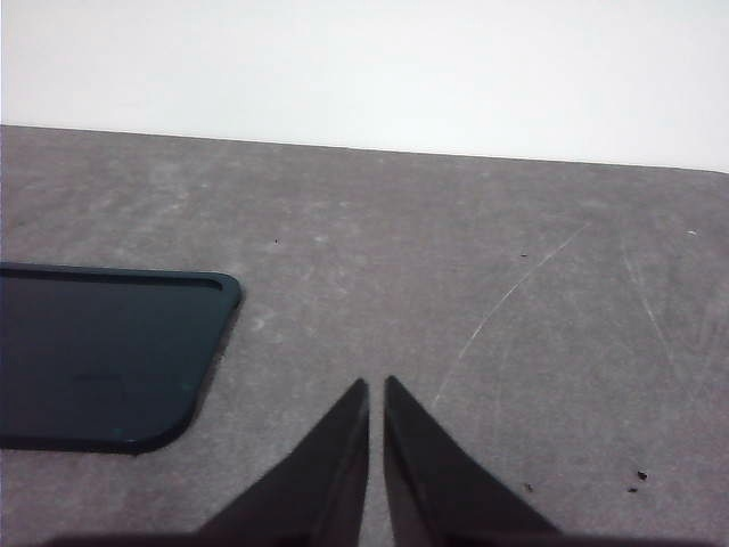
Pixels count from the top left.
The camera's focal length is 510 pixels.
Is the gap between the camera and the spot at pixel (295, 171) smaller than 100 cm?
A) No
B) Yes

B) Yes

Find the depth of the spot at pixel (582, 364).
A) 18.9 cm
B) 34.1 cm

B) 34.1 cm

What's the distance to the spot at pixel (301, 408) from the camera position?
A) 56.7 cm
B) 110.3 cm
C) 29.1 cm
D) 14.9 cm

C) 29.1 cm

